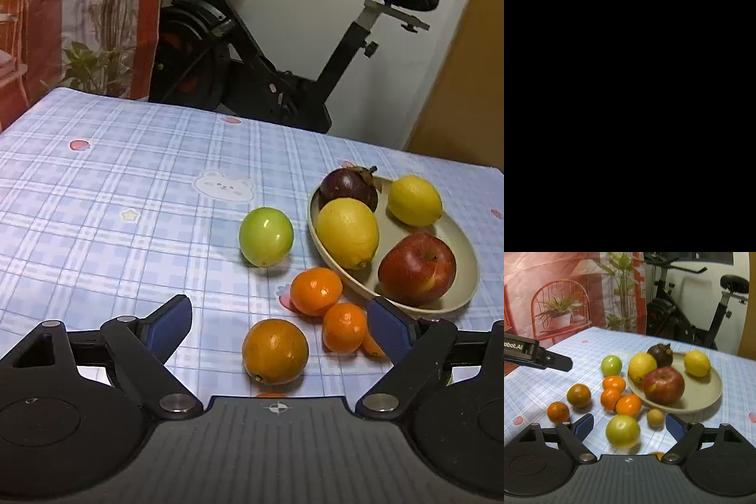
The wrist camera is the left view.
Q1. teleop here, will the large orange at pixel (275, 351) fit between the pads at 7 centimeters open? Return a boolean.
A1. True

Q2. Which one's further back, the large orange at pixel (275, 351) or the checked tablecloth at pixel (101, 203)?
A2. The checked tablecloth

